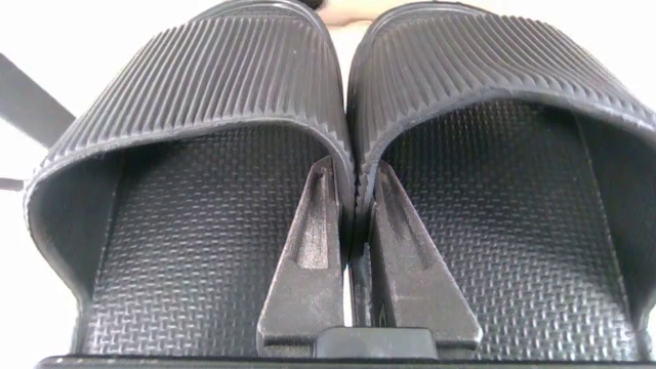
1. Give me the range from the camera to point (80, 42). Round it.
41 cm.
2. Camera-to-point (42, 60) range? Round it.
Looks like 44 cm.
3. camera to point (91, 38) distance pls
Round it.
Somewhere near 40 cm.
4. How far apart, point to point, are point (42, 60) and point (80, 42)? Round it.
Somewhere around 8 cm.
